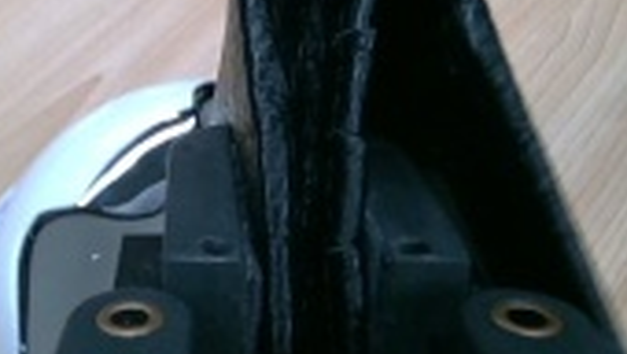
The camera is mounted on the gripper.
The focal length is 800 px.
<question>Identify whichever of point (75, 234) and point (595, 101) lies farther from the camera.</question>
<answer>point (595, 101)</answer>
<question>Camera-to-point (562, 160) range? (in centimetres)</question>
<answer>38.1cm</answer>
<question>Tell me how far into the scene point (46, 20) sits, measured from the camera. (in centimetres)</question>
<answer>36.5cm</answer>
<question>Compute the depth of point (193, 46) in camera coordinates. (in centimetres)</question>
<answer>37.3cm</answer>
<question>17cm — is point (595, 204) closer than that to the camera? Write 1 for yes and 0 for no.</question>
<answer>0</answer>
